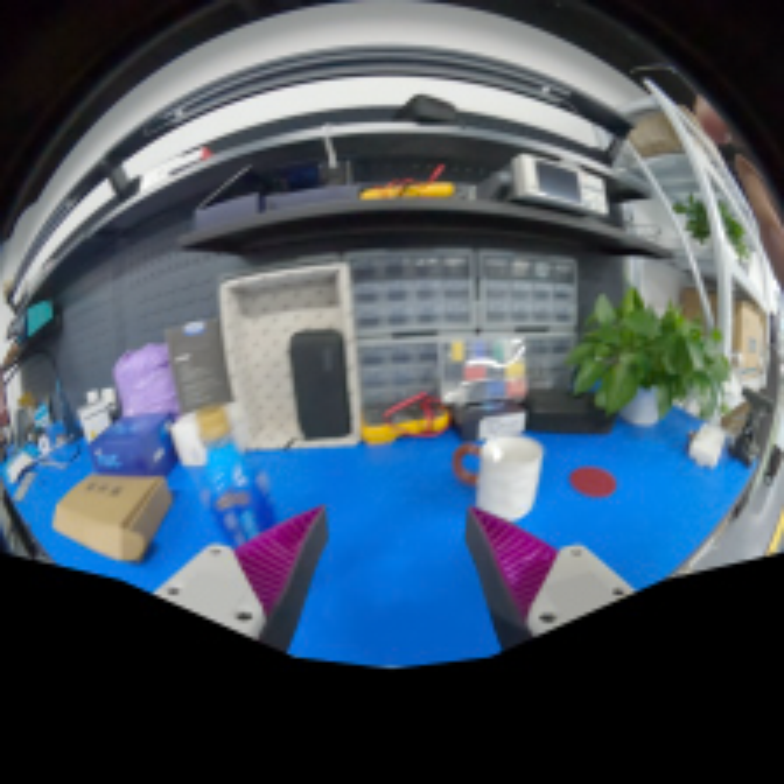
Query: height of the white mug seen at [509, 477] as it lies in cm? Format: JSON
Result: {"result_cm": 9.8}
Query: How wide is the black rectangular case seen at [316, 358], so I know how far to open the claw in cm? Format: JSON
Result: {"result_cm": 10.3}
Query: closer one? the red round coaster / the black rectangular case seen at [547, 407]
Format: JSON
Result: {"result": "red round coaster"}
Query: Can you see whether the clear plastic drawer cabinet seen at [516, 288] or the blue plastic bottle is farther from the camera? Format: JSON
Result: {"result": "clear plastic drawer cabinet"}
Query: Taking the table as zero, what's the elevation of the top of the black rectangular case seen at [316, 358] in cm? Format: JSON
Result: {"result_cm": 21.7}
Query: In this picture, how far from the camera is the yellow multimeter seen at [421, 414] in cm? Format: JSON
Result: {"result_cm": 62.9}
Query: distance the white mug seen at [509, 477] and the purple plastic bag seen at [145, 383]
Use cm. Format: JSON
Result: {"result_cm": 76.5}
